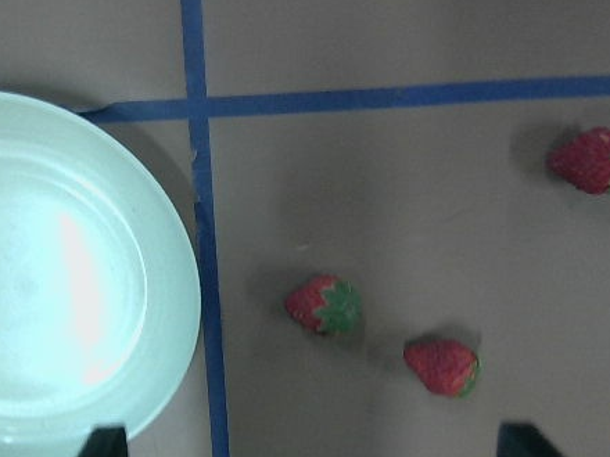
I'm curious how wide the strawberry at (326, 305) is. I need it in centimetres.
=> 3.3 cm
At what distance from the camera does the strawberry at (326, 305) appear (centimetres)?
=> 31.7 cm
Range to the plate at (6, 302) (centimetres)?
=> 33.8 cm
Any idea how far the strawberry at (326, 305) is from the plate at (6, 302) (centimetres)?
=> 16.6 cm
